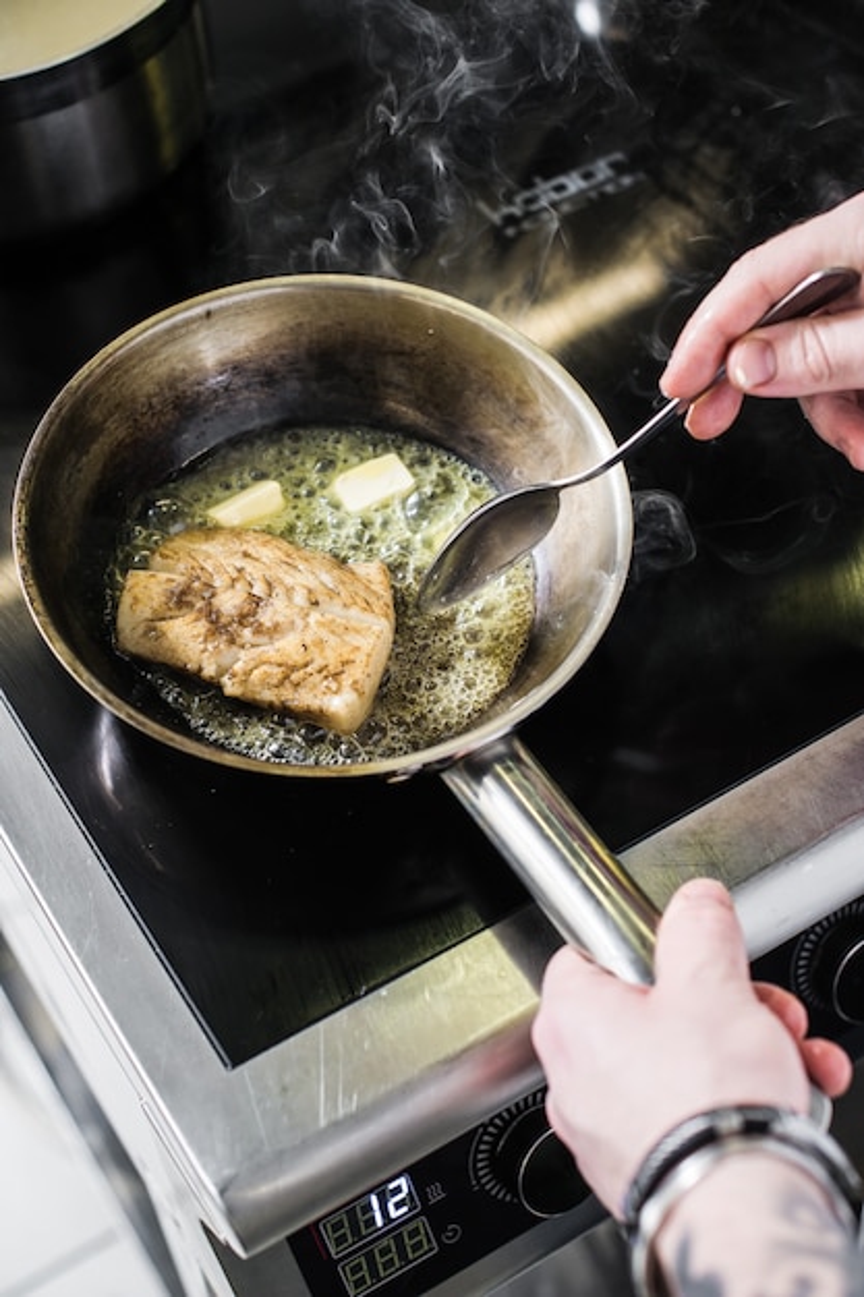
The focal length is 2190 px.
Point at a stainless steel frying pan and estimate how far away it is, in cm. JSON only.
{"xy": [373, 388], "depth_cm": 89.2}
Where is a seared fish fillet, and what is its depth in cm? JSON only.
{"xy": [264, 622], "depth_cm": 81.8}
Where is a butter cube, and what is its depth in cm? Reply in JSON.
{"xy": [371, 483], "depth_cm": 87.2}
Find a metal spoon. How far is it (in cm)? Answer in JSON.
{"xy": [541, 500], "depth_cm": 82.6}
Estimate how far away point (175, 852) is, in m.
0.777
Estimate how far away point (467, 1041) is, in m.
0.734
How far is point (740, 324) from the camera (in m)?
0.806
